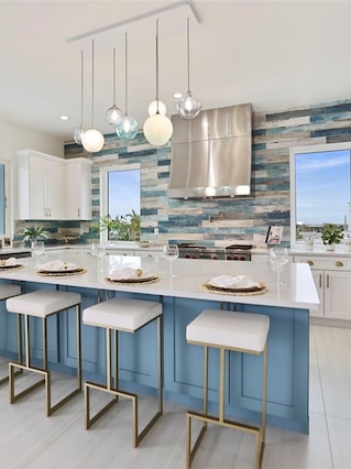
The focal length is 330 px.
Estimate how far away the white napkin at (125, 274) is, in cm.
197.2
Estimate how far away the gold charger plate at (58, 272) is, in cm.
225.6
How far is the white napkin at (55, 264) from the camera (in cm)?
231.6
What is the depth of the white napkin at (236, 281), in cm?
173.6
